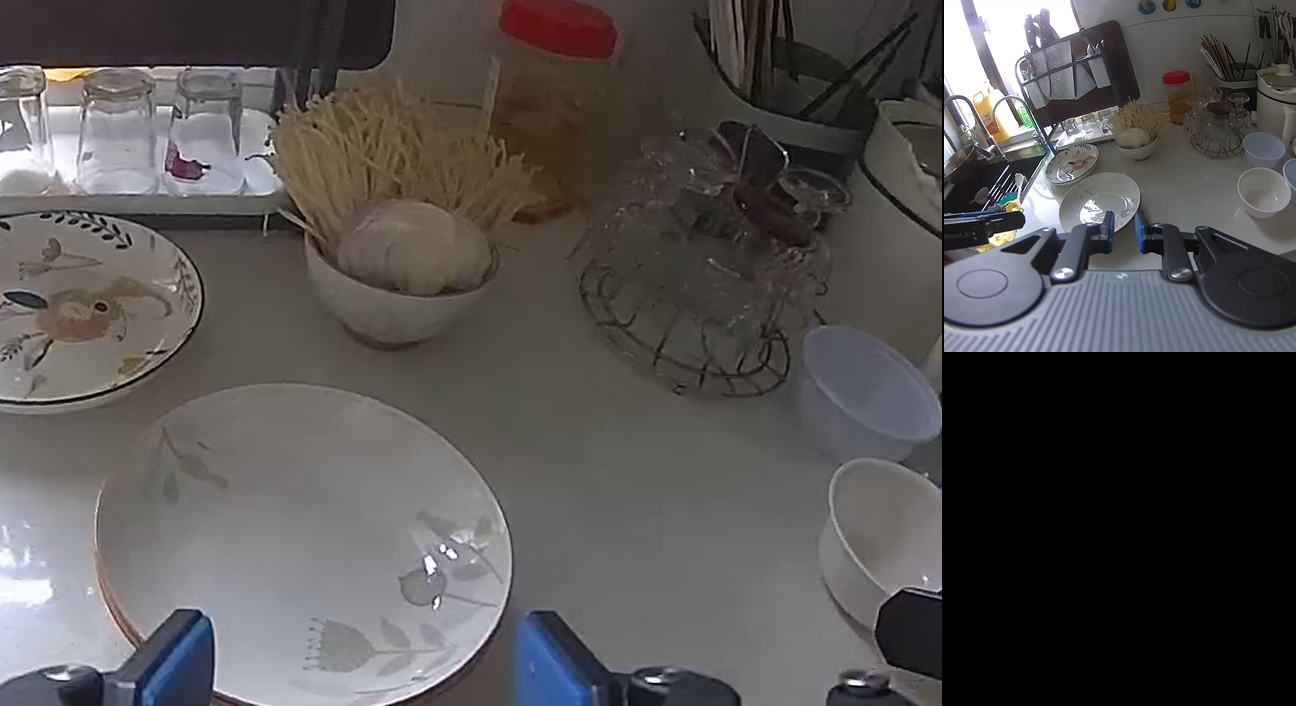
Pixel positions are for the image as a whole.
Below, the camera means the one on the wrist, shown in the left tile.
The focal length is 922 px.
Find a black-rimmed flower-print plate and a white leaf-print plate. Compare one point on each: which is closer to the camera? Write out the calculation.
Black-rimmed flower-print plate: pixel (53, 306), depth ≈ 52.8 cm
White leaf-print plate: pixel (303, 545), depth ≈ 43.1 cm
Compare the depths: 43.1 < 52.8
Closer: white leaf-print plate
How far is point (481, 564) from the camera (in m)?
0.41
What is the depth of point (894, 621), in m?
0.19
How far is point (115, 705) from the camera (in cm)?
10.5
